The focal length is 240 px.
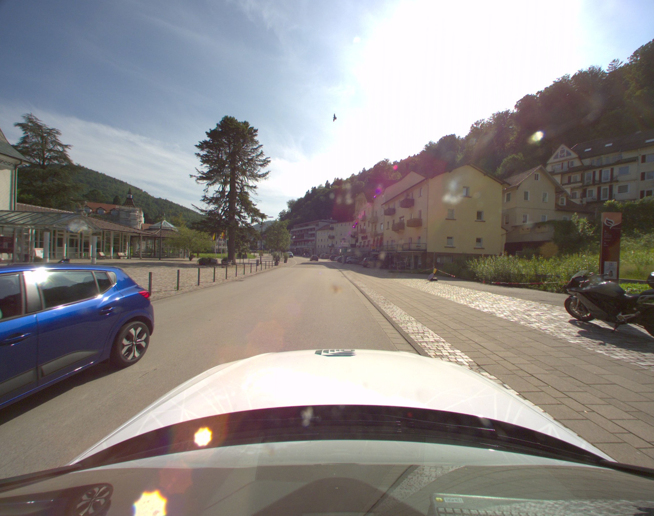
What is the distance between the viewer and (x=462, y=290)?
11.2 metres

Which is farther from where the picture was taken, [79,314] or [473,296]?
[473,296]

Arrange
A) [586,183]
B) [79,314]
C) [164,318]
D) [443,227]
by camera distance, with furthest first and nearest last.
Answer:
[586,183] > [443,227] > [164,318] > [79,314]

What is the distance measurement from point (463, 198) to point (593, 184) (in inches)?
1318

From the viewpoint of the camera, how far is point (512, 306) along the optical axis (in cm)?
750

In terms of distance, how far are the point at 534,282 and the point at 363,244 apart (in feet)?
168

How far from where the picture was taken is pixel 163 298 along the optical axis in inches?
164

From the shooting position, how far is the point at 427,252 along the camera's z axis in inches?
1281

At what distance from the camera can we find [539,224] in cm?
3348

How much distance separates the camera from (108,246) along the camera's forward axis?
2969 centimetres

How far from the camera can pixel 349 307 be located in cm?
756

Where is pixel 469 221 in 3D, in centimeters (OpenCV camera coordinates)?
(1881, -479, 3335)

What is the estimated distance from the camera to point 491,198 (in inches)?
1333

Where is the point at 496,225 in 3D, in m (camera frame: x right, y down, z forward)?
(22.89, -4.26, 33.91)

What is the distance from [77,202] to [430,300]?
57621mm

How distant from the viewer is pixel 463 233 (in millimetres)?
33245

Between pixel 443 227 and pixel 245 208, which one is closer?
pixel 245 208

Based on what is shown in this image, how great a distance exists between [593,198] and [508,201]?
2104 centimetres

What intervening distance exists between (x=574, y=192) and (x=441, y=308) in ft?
200

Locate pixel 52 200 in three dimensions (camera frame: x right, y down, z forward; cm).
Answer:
(-4042, -796, 3542)

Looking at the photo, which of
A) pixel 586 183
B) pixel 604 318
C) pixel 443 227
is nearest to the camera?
pixel 604 318

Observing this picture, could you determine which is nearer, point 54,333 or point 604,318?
point 54,333

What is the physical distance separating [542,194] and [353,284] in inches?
1623
